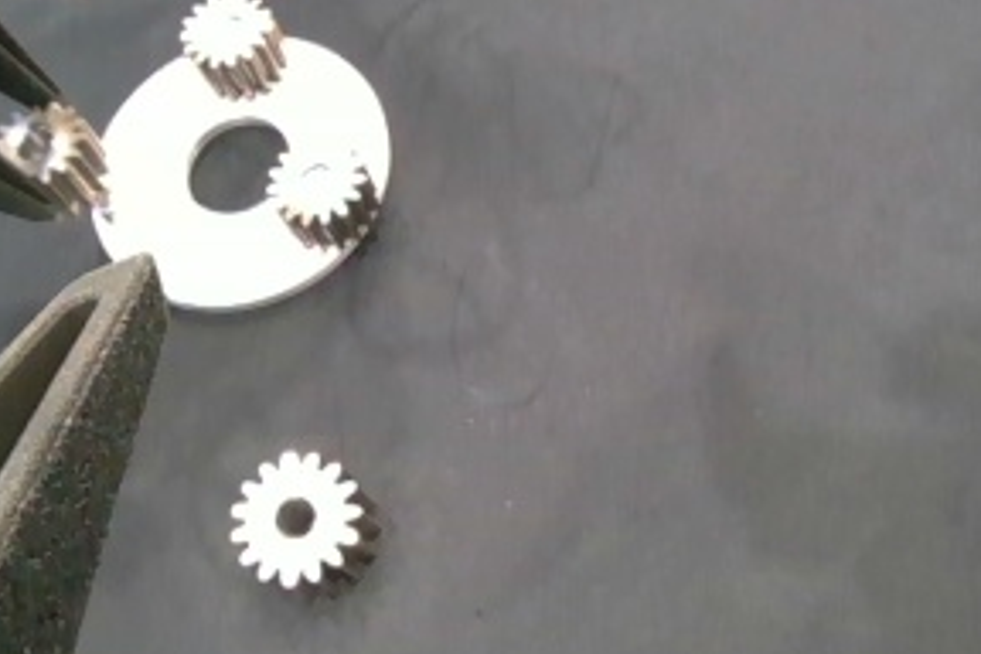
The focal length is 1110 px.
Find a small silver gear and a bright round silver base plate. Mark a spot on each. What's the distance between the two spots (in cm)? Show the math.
Small silver gear: pixel (236, 35), depth ≈ 49.2 cm
Bright round silver base plate: pixel (236, 263), depth ≈ 47.6 cm
Offset across the image ≈ 10.3 cm
Depth offset = 49.2 − 47.6 = 1.6 cm
Straight-line distance = √(offset across the image² + depth offset²) = √(10.3² + 1.6²) = 10.4 cm
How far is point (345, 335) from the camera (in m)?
0.466
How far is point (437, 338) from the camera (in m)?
0.460
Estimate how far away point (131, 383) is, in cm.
11.3
